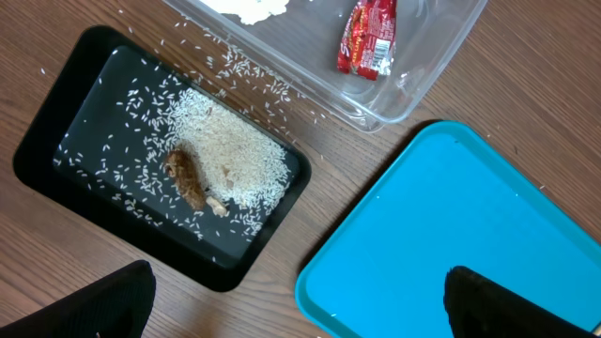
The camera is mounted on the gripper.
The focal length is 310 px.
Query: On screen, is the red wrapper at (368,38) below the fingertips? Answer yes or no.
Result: No
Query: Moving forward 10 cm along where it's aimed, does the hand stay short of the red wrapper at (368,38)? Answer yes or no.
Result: Yes
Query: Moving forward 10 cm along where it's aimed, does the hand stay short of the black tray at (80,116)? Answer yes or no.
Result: Yes
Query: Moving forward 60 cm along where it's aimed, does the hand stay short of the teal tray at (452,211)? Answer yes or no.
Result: No
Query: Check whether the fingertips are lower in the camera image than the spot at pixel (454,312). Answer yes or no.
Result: No
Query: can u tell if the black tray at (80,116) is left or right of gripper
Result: Left
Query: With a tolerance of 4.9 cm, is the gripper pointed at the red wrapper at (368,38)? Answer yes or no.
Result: No
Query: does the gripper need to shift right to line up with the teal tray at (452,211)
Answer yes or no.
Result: Yes
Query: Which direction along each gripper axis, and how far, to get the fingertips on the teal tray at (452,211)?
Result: 19.0 cm right, then 14.5 cm down, then 25.3 cm forward
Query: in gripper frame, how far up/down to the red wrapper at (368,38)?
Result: 5.6 cm up
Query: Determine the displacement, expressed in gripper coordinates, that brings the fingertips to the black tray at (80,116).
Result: 25.0 cm left, then 2.3 cm down, then 26.0 cm forward
